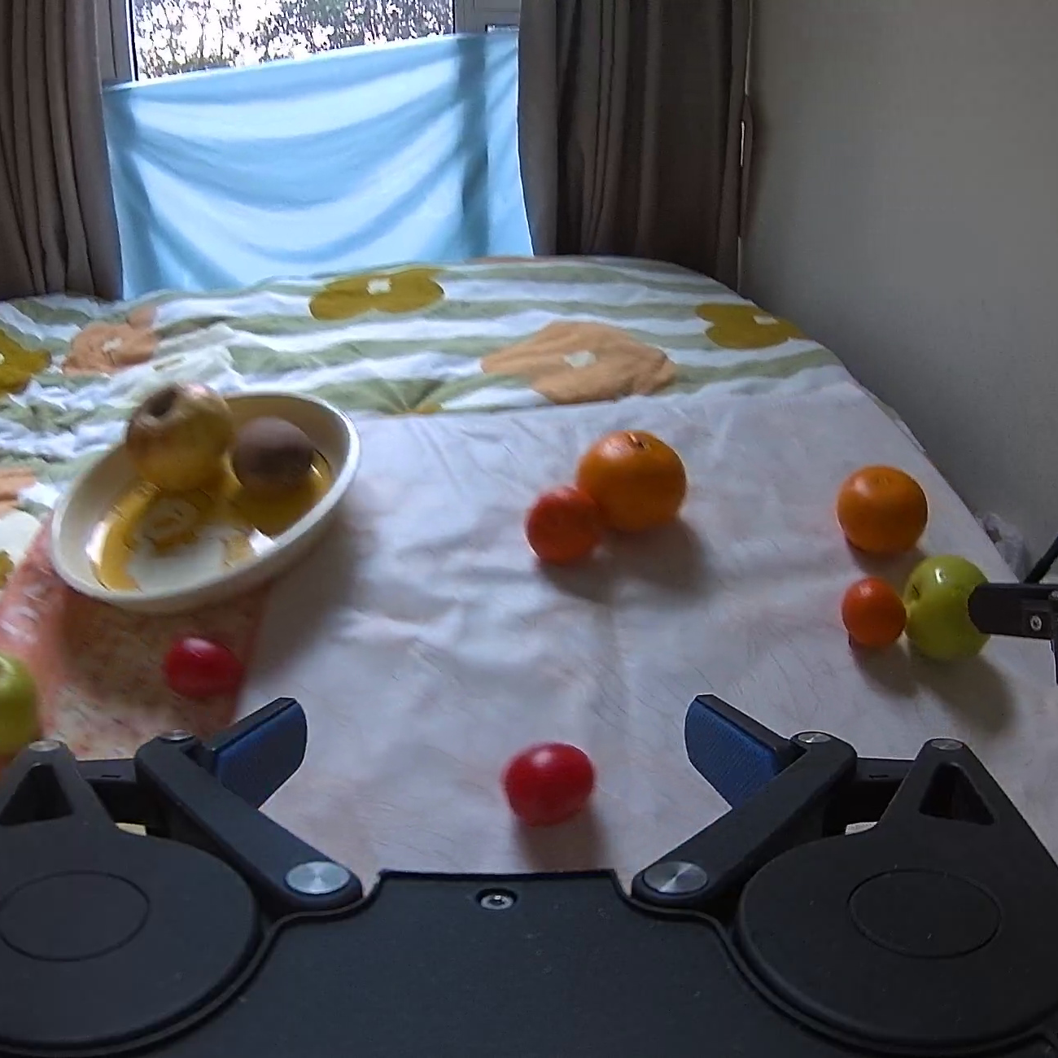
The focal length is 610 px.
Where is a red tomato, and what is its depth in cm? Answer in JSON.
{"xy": [548, 783], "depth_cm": 20.4}
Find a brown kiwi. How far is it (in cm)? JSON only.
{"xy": [271, 461], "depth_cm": 32.9}
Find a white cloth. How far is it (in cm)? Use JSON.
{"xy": [445, 618], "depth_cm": 28.8}
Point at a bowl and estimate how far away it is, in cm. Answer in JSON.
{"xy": [102, 561], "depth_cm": 31.0}
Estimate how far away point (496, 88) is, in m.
1.203
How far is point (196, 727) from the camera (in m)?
0.242
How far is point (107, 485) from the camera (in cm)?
34.8
